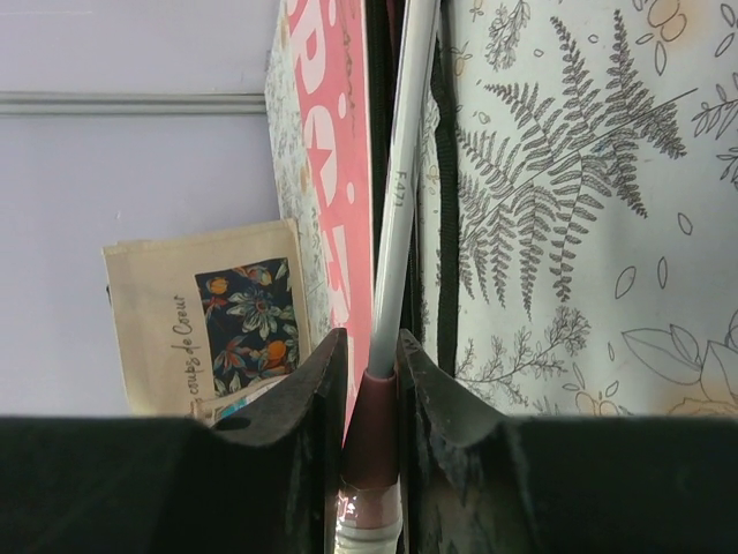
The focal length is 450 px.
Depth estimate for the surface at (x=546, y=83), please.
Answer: Approx. 16.3 cm.
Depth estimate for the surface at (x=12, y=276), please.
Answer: Approx. 71.1 cm.
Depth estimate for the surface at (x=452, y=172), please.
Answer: Approx. 22.8 cm.
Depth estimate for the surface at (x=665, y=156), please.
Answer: Approx. 12.3 cm.
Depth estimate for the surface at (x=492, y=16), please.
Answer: Approx. 18.6 cm.
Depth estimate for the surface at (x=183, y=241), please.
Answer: Approx. 61.5 cm.
